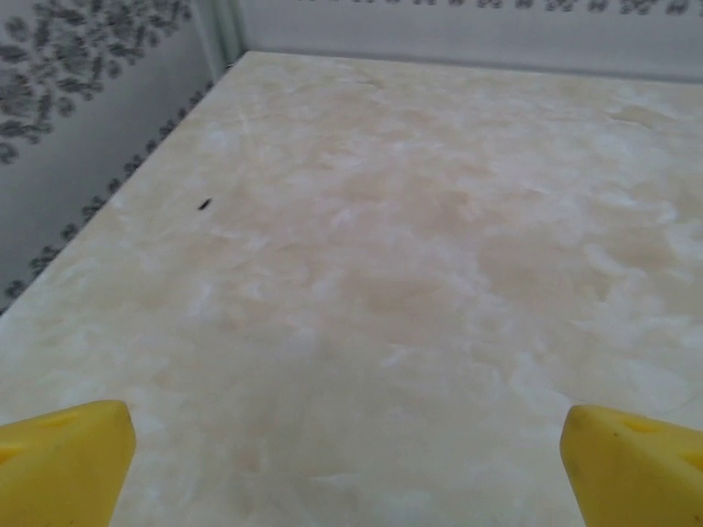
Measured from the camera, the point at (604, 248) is 25.1 cm away.
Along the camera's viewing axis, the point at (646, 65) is 38.2 cm out.
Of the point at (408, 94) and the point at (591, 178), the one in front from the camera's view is the point at (591, 178).
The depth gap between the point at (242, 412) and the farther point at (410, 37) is 21.6 cm.
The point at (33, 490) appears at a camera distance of 6.7 cm.
